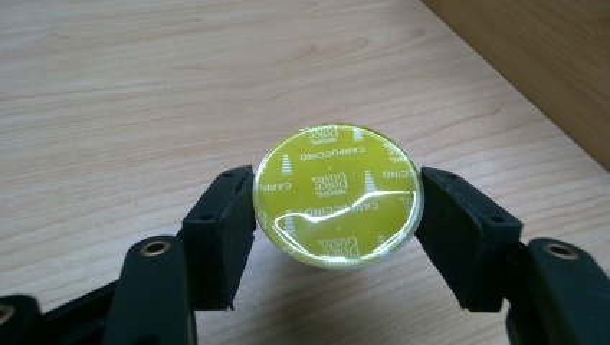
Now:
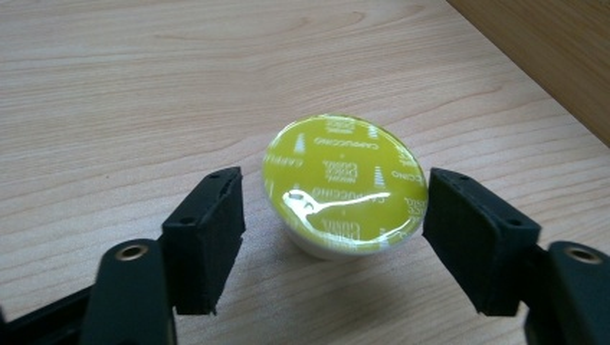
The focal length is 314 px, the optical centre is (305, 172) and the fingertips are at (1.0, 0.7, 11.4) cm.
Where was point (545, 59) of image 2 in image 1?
[541, 83]
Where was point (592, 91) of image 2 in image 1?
[584, 114]
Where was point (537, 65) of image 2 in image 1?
[533, 88]
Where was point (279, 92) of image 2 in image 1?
[289, 119]
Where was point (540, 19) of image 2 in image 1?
[534, 46]
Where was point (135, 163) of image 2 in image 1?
[160, 189]
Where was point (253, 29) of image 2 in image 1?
[264, 58]
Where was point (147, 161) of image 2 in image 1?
[170, 188]
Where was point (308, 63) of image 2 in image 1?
[316, 90]
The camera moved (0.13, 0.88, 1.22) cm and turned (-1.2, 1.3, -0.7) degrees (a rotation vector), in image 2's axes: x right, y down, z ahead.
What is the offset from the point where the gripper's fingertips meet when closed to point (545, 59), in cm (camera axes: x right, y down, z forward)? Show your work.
In image 1: (541, 83)
Lens distortion: small
Without the rotation = (541, 83) rotated by (1.2, -1.3, 0.7) degrees = (532, 80)
Shift in y = 80 - 59 = 21 px
Pixels from centre = 80 - 172 = -92 px
Depth = (focal length * move down - pixels from centre * move ahead) / shift = (314 * 0.88 - (-92) * 1.22) / 21 = (276.32 - (-112.24)) / 21 = 388.56 / 21 = 18.5 cm
Right of the camera ~ 14.4 cm
Down from the camera ~ -6.8 cm
Offset = (right, down, depth) - fingertips = (14.4, -6.8, 18.5) - (1.0, 0.7, 11.4) = (13.4, -7.5, 7.1) cm
Between the fingers? no
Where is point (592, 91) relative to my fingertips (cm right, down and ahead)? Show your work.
In image 1: (584, 114)
Lens distortion: small
Without the rotation = (584, 114) rotated by (1.2, -1.3, 0.7) degrees = (573, 112)
Shift in y = 112 - 91 = 21 px
Pixels from centre = 112 - 172 = -60 px
Depth = (focal length * move down - pixels from centre * move ahead) / shift = (314 * 0.88 - (-60) * 1.22) / 21 = (276.32 - (-73.2)) / 21 = 349.52 / 21 = 16.6 cm
Right of the camera ~ 15.3 cm
Down from the camera ~ -4.4 cm
Offset = (right, down, depth) - fingertips = (15.3, -4.4, 16.6) - (1.0, 0.7, 11.4) = (14.3, -5.1, 5.2) cm
Between the fingers? no
